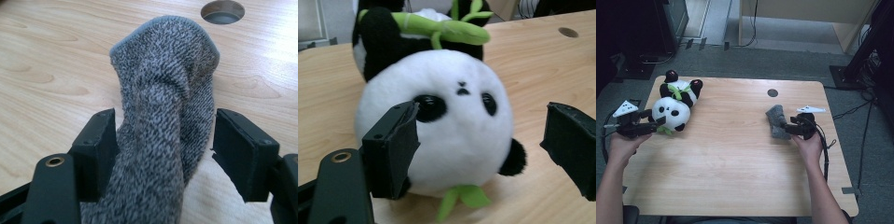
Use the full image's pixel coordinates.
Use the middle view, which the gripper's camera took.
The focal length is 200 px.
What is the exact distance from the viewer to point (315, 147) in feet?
0.73

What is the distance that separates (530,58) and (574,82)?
0.09 meters

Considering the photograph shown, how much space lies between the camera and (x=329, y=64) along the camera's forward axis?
12.41 inches

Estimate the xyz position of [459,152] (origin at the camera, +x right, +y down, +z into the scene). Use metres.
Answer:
(0.009, 0.029, 0.145)

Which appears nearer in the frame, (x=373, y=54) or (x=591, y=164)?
(x=591, y=164)

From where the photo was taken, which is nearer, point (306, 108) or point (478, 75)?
point (478, 75)

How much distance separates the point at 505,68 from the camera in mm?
344

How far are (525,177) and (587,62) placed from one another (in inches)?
11.96

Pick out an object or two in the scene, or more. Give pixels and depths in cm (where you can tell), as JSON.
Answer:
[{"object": "green leaf", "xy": [464, 198], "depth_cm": 16.1}, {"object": "green bamboo stick", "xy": [445, 29]}]

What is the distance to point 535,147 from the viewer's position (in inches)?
9.50

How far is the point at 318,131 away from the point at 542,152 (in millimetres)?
261

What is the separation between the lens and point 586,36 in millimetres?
460

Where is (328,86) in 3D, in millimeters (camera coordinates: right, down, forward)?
(-160, -35, 284)

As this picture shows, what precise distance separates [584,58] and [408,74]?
398 mm

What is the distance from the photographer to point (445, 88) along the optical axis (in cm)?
14.4

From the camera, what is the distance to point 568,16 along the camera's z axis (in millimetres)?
529

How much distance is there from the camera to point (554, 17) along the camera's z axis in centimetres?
51.5

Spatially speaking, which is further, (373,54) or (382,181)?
(373,54)
